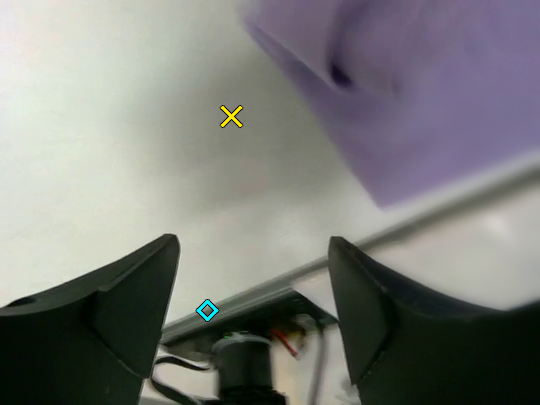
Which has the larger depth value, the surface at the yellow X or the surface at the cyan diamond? The surface at the cyan diamond.
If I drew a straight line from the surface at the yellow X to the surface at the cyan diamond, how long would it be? About 22.7 centimeters.
